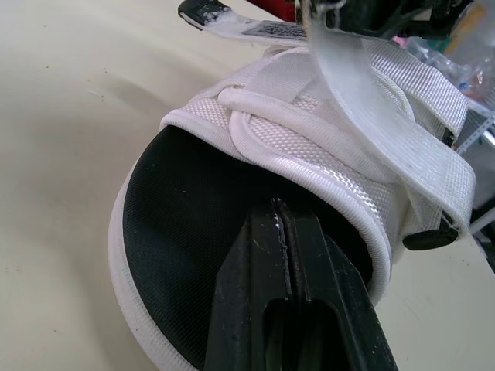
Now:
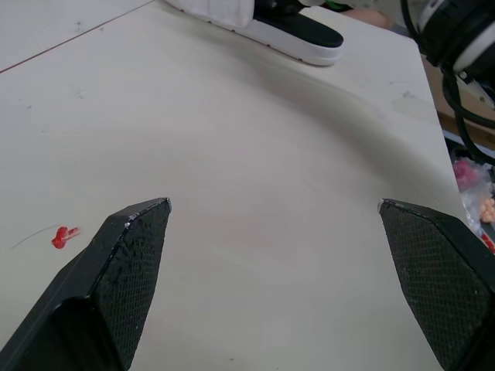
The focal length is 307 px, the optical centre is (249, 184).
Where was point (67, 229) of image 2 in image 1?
out of view
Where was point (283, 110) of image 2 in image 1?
hidden
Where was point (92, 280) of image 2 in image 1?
on the gripper
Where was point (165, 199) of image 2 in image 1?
on the gripper
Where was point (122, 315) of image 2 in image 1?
on the gripper
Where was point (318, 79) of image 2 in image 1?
hidden
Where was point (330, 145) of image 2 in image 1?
hidden
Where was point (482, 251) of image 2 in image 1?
on the gripper
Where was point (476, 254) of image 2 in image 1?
on the gripper
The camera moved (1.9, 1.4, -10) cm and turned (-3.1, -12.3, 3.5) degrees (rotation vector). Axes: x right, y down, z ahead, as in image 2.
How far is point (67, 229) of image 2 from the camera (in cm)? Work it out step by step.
Match in image 1: out of view, so can't triangulate
Depth by eye ≈ 16.4 cm
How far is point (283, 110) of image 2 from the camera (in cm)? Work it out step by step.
Match in image 1: hidden, so can't triangulate
Depth by eye ≈ 29.5 cm
